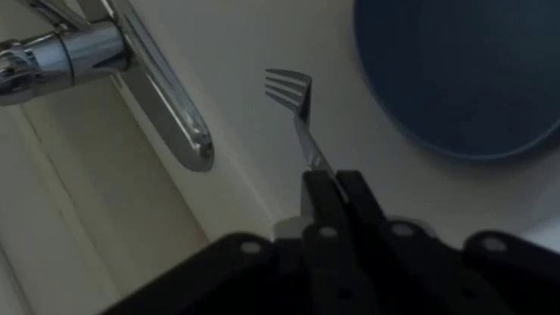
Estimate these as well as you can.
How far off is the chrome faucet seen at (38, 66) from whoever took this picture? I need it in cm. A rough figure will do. It's 39 centimetres away.
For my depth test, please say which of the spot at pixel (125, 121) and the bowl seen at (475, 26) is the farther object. I'd go with the spot at pixel (125, 121).
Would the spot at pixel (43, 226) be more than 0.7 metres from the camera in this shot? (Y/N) N
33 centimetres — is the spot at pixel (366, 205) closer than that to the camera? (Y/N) Y
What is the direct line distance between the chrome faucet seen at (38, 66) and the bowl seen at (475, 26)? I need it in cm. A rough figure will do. Estimated: 31 centimetres.
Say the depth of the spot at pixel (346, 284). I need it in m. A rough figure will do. That's 0.10 metres.
